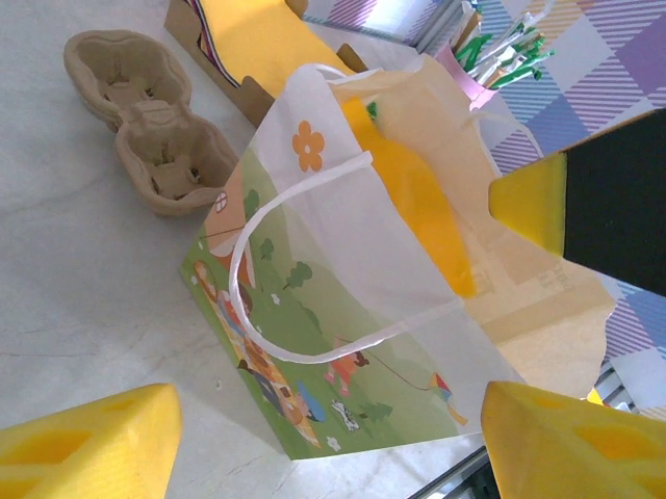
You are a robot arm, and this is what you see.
Which of these two is further from the camera: point 418,104, the brown pulp cup carrier at 147,113? brown pulp cup carrier at 147,113
I want to know how far point 31,379 is from the camera. In cm, please. No need to be exact. Just the number. 30
Point 234,362 closer than 90 cm to the lens? Yes
distance point 31,379 and the brown pulp cup carrier at 147,113
In cm, please. No need to be exact. Just the number. 25
